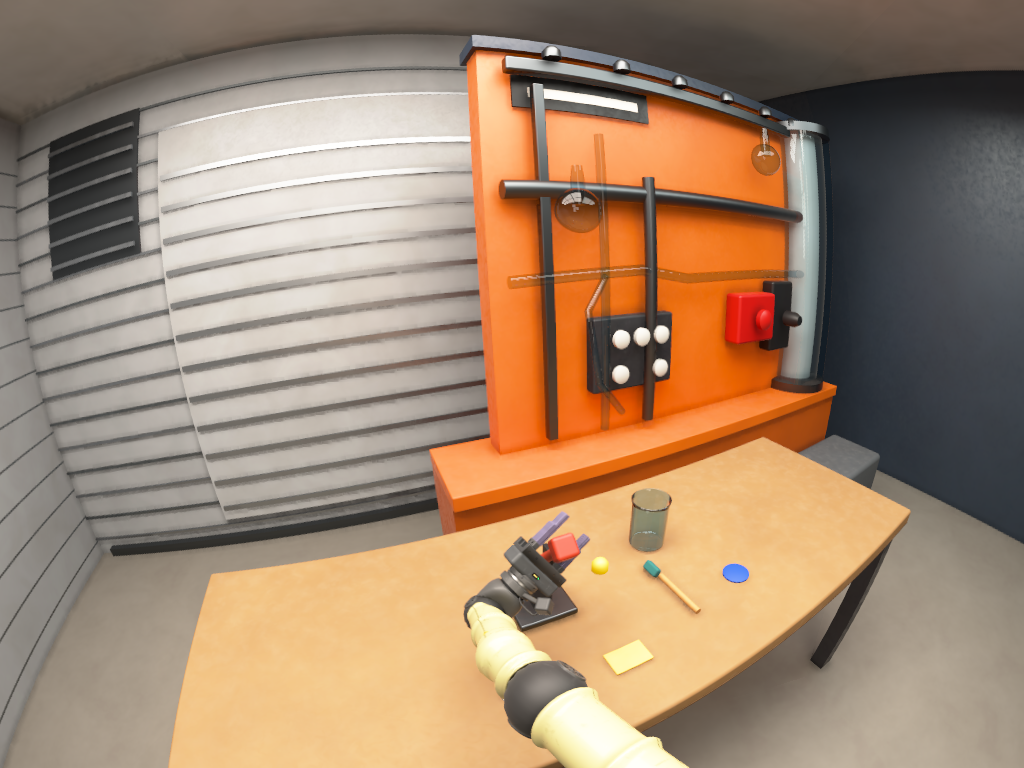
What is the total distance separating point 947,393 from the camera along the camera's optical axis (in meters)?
1.904

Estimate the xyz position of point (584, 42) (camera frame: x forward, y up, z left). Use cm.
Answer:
(218.8, 222.8, -47.3)

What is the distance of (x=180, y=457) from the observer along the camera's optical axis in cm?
204.0

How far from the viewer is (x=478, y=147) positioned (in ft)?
4.422

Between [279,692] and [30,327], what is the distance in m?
2.783

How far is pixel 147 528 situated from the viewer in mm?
2043

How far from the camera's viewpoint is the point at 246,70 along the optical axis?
5.329 feet

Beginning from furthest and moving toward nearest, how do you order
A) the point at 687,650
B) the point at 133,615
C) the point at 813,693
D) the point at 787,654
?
1. the point at 133,615
2. the point at 787,654
3. the point at 813,693
4. the point at 687,650

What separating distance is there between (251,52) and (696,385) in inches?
118.18

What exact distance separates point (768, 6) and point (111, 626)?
491.5cm

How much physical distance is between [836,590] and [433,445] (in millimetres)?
2217

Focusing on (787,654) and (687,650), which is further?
(787,654)

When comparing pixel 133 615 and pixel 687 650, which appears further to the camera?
pixel 133 615

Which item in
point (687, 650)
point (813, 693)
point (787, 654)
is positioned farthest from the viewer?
point (787, 654)

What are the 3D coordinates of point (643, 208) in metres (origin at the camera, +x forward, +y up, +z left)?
(1.539, 0.682, -0.511)

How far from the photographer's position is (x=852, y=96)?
2.035 metres

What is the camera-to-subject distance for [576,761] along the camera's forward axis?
29.7cm

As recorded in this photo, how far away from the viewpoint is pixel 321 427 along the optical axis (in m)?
2.321

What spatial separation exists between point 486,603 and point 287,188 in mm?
2185

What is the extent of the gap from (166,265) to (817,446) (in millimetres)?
3881

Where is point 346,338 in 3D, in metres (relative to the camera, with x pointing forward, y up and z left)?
(2.237, 0.248, 0.902)

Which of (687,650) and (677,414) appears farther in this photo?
(677,414)

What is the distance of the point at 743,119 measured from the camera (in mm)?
1583
